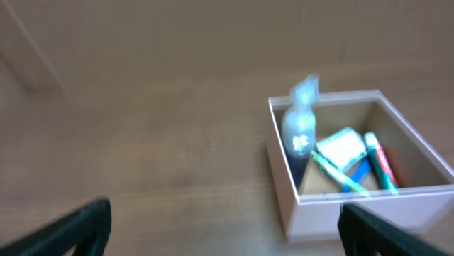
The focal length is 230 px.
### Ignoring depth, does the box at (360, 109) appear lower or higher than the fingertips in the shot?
higher

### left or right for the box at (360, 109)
right

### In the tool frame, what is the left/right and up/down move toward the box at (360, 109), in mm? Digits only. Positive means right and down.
(232, 75)

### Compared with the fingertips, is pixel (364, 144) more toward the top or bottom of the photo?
top

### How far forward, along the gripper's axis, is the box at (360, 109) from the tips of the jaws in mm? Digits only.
305

